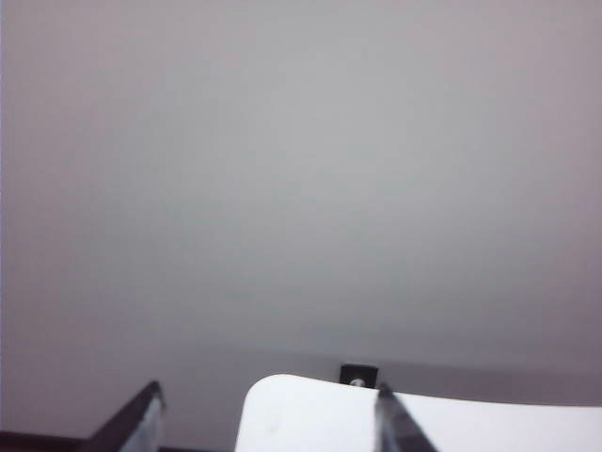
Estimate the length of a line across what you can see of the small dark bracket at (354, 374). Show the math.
True span ~ 8.8 cm
Opposite edges: (340, 372), (376, 378)
Span in the image = sqrt((376 - 340)**2 + (378 - 372)**2) = 36 px
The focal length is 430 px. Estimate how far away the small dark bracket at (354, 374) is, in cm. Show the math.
Depth = focal length * true span / span in the image = 430 * 8.8 / 36 = 105.1 cm
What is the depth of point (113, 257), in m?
0.903
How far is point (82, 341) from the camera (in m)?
1.014
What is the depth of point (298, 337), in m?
0.981
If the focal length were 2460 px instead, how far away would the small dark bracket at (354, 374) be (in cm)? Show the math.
Depth = focal length * true span / span in the image = 2460 * 8.8 / 36 = 601.3 cm
